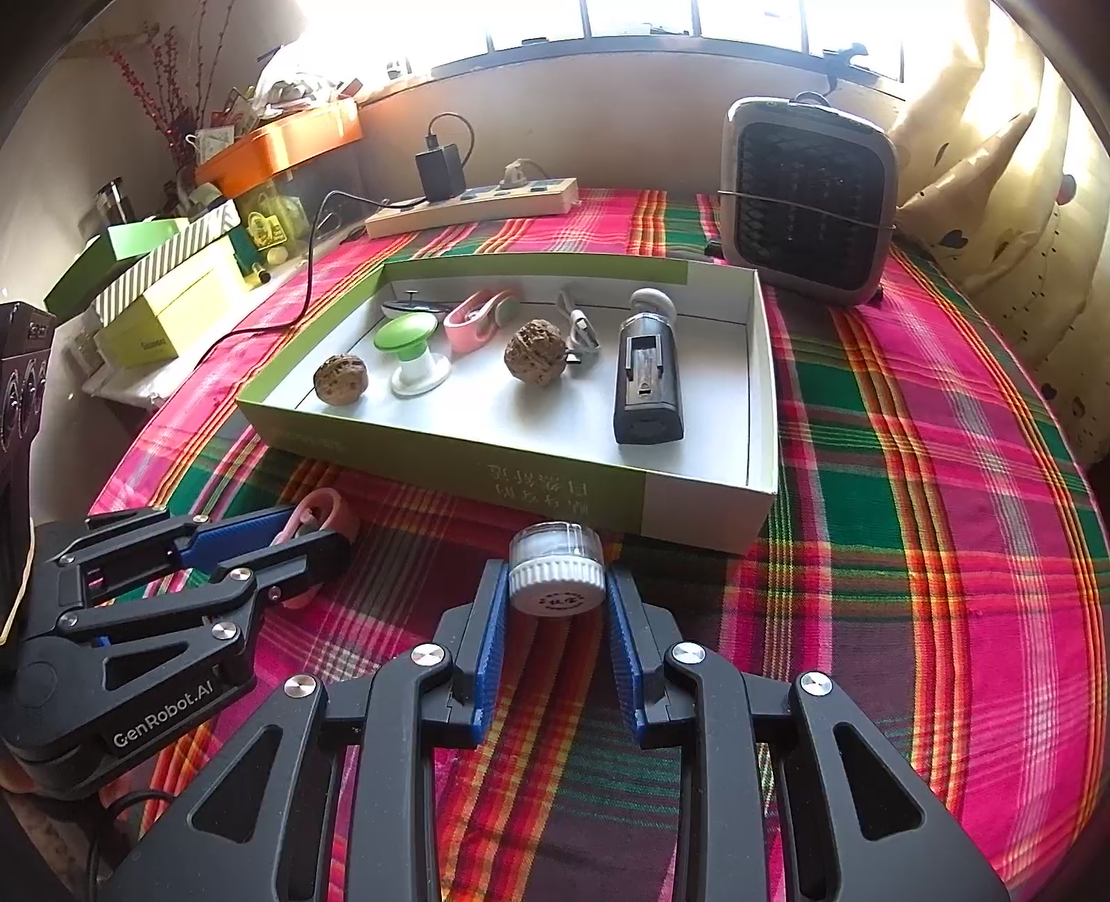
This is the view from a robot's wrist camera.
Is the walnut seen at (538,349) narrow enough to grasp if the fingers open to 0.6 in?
No.
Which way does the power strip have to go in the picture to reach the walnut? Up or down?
Down.
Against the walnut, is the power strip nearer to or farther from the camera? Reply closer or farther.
Farther.
